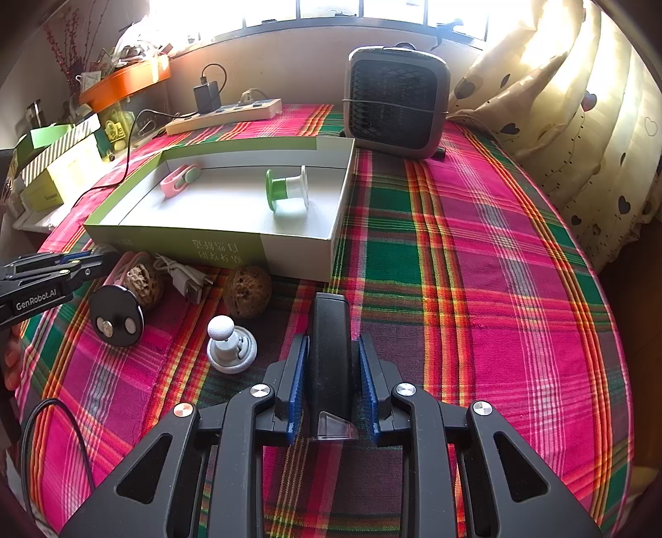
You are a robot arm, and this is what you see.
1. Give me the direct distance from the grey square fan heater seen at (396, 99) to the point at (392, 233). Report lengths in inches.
6.3 inches
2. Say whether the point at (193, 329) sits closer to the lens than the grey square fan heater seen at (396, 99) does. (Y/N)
Y
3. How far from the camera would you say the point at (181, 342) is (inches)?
5.0 inches
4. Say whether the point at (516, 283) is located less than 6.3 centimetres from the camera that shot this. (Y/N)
N
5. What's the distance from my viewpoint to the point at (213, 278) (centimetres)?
15.5 centimetres
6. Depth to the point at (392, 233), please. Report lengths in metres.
0.181 metres
